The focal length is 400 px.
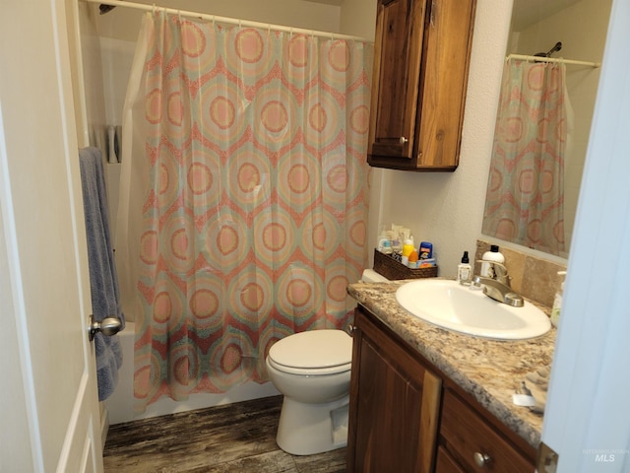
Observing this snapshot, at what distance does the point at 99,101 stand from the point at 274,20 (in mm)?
1191

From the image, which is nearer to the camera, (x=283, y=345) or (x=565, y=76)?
(x=565, y=76)

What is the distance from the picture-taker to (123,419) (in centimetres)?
207

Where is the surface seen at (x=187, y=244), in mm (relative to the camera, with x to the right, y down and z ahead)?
(-639, 42, 2018)

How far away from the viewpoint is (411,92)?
152 cm

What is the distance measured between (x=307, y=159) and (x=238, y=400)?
4.63ft

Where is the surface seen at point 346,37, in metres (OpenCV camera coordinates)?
(0.16, -1.02, 2.07)

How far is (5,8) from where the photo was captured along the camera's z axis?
499 millimetres

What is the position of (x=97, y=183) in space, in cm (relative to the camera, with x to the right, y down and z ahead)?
(-75, -18, 139)

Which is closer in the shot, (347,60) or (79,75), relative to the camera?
(79,75)

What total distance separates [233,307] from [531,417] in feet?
5.52

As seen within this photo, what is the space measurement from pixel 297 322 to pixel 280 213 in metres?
0.64

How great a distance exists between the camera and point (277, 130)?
2.06m

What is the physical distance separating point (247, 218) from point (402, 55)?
1060 millimetres

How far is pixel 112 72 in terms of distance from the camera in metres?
2.36

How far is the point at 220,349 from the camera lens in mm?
2201

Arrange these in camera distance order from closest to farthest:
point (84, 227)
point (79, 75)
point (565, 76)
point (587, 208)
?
point (587, 208), point (84, 227), point (565, 76), point (79, 75)

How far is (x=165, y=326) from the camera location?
6.75 ft

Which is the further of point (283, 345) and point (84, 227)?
point (283, 345)

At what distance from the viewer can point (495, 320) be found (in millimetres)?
1231

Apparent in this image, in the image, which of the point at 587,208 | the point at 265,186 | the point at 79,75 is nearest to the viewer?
the point at 587,208

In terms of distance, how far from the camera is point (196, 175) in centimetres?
197

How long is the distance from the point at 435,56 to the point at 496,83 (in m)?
0.24
